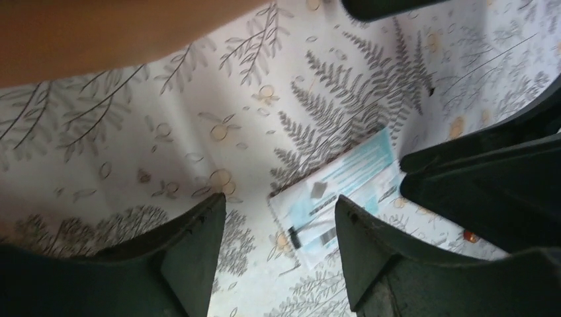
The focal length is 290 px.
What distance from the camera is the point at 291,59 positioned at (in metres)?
0.16

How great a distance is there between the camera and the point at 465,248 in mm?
302

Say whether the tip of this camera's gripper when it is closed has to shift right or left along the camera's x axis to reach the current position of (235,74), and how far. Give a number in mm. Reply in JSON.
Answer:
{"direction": "left", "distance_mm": 21}

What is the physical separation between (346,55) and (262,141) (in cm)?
7.5

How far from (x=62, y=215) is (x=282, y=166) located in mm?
107

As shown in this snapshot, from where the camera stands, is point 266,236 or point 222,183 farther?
point 266,236

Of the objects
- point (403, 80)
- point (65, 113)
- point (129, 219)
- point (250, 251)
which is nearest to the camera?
point (65, 113)

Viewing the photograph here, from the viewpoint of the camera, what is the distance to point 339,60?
0.17 metres

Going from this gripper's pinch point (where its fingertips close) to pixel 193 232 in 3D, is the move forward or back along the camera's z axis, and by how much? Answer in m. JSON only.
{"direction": "back", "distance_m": 0.057}

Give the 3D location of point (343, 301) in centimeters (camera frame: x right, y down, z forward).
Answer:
(4.9, 11.0, 22.3)

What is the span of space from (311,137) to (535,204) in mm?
113

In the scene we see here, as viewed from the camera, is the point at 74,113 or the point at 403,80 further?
the point at 403,80

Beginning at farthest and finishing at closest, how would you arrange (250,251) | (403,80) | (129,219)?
(403,80) > (250,251) > (129,219)

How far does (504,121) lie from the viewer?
0.19m

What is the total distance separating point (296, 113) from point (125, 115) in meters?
0.09

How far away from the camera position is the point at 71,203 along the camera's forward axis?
12.0cm

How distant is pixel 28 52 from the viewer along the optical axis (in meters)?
0.10

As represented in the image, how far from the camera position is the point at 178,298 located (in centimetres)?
7.9

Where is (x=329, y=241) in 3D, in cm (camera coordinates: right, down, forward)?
(3.4, 5.6, 20.0)

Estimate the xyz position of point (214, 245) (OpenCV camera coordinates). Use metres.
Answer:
(-0.028, 0.035, 0.119)

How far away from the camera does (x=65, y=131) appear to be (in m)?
0.11

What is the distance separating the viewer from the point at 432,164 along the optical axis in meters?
0.20

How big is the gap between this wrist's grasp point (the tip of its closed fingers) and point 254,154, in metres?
0.03

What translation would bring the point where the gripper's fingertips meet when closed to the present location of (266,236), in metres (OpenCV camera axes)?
(-0.007, 0.027, 0.024)

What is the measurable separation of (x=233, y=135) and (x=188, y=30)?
2.08 inches

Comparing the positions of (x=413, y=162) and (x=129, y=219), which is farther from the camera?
(x=413, y=162)

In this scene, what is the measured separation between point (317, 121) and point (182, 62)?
8.3 centimetres
